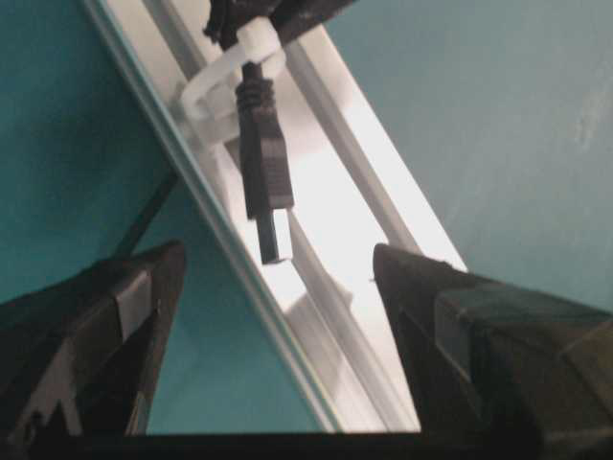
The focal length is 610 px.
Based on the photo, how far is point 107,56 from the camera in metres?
0.195

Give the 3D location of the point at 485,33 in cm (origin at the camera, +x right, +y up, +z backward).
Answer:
(7.2, 7.3, -22.9)

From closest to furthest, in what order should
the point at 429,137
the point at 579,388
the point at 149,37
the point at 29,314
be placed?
the point at 579,388 < the point at 29,314 < the point at 149,37 < the point at 429,137

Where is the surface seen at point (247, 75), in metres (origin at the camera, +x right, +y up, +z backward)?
(-0.010, 0.033, -0.135)

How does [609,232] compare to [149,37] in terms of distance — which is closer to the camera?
[149,37]

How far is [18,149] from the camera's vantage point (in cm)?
18.3

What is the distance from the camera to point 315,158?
0.560 feet

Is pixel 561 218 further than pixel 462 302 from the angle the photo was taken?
Yes

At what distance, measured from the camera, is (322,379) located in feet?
0.531

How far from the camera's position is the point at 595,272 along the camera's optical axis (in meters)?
0.220

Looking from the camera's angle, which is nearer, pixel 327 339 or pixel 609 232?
pixel 327 339

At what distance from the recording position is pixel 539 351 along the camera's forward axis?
0.081 metres

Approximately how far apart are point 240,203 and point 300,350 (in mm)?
43

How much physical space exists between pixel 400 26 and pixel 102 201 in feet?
0.400

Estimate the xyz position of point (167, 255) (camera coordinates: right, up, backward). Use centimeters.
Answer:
(-3.1, -0.7, -14.8)

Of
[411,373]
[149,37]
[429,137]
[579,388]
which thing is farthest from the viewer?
[429,137]

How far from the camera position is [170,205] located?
189 millimetres

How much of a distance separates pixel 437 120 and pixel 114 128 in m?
0.111

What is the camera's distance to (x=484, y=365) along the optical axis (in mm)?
92

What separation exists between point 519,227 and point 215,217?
11.2cm

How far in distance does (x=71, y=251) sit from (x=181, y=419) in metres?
0.059

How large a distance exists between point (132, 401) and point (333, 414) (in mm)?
56

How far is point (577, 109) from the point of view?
233 mm
